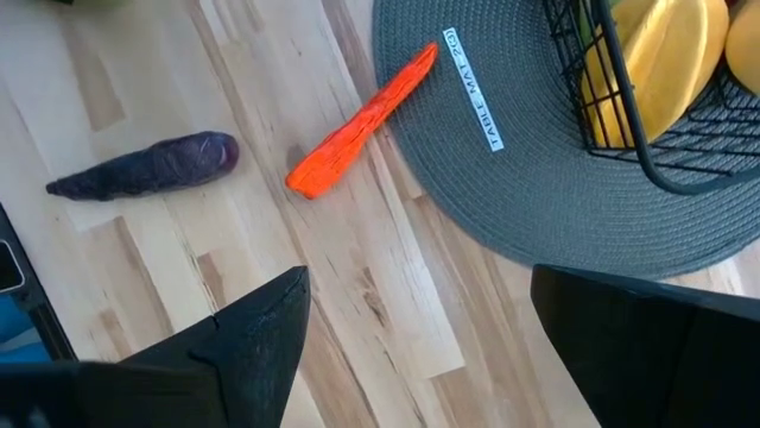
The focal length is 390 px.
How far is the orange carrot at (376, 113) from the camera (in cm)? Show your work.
Physical size ≈ 14.3 cm
Endpoints: (299, 191), (437, 53)
Apparent size = √((437 - 299)² + (191 - 53)²) = 195 px
Distance = focal length × physical size / apparent size = 390 × 14.3 / 195 = 28.6 cm
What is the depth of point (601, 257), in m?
0.303
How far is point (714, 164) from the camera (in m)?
0.290
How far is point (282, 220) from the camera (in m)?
0.312
